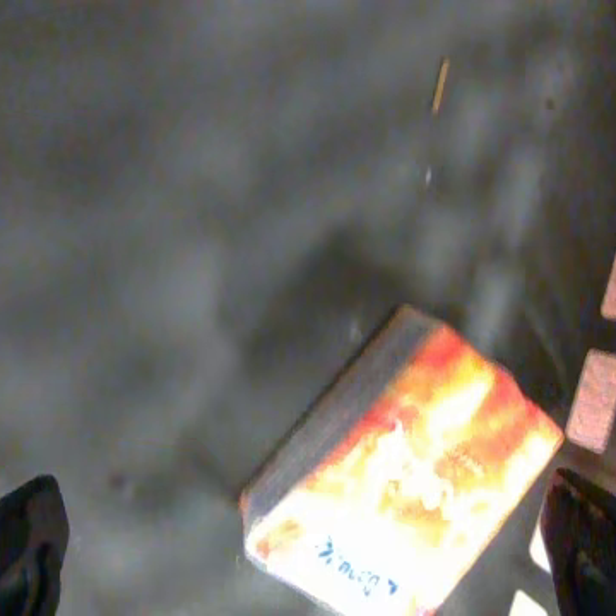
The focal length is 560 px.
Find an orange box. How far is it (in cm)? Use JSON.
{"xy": [418, 462], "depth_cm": 13.8}
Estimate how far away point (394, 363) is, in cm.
14.2
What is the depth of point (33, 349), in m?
0.134
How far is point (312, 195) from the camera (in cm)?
14.6
